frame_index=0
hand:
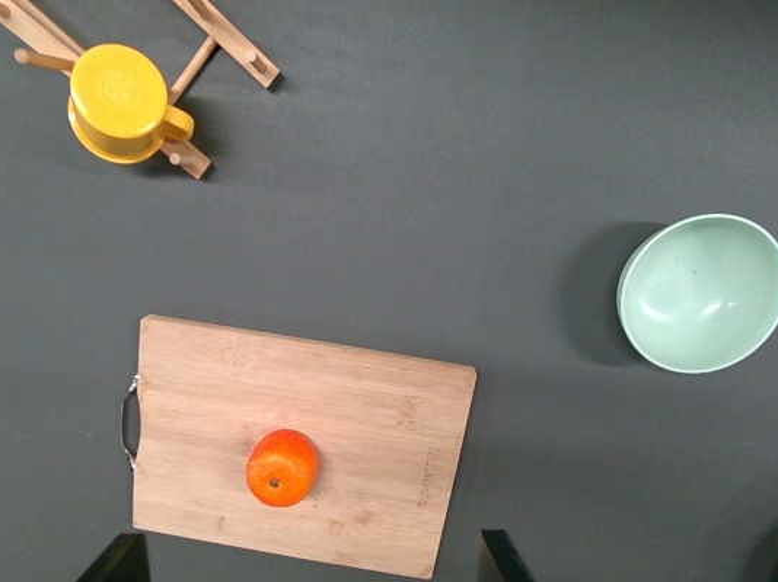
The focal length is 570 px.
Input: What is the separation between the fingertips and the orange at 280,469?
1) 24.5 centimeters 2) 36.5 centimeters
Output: 2) 36.5 centimeters
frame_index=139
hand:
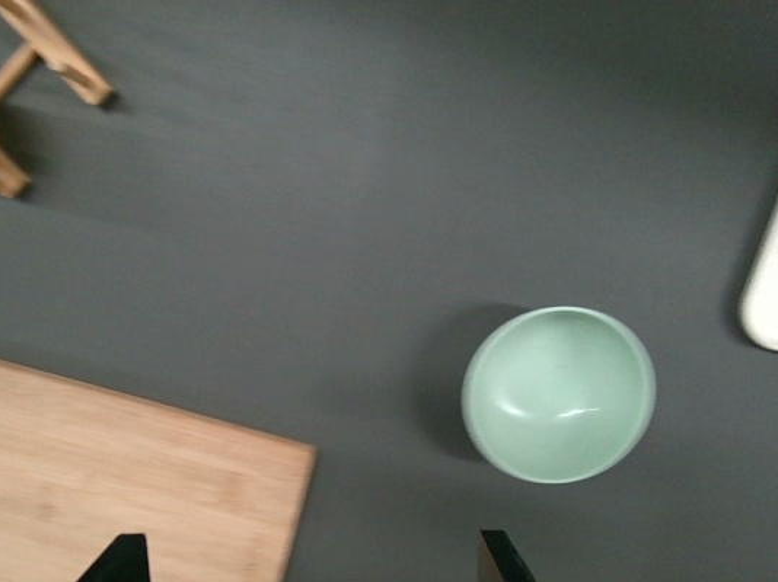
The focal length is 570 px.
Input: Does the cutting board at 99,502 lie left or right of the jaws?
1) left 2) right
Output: 1) left
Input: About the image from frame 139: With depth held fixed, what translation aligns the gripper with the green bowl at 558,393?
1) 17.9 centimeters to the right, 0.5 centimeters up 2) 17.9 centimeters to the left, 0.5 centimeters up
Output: 1) 17.9 centimeters to the right, 0.5 centimeters up
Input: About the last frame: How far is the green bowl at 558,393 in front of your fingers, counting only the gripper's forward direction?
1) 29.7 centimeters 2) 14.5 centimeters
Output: 1) 29.7 centimeters
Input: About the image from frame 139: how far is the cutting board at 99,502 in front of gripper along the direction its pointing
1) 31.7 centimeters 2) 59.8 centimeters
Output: 1) 31.7 centimeters
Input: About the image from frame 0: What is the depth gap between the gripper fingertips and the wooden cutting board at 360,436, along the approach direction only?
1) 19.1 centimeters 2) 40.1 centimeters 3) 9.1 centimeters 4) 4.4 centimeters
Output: 2) 40.1 centimeters
